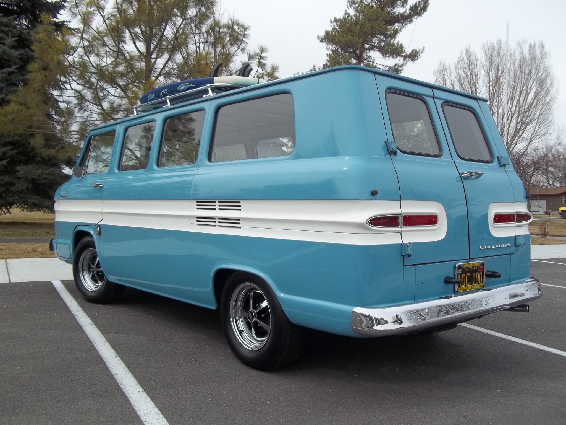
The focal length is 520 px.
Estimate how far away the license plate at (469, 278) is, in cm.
291.0
